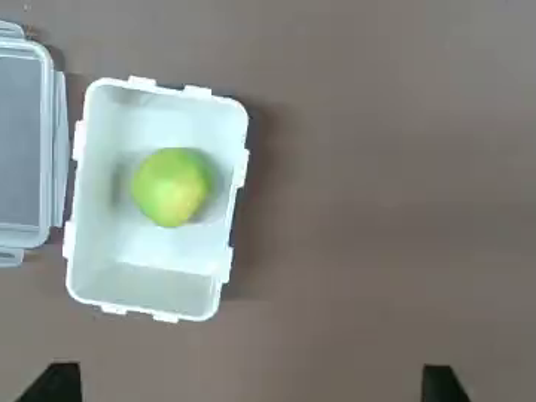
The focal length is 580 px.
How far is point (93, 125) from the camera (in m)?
0.547
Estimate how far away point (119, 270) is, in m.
0.638
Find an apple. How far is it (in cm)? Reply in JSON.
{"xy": [171, 182], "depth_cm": 57.7}
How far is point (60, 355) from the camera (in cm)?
68.2
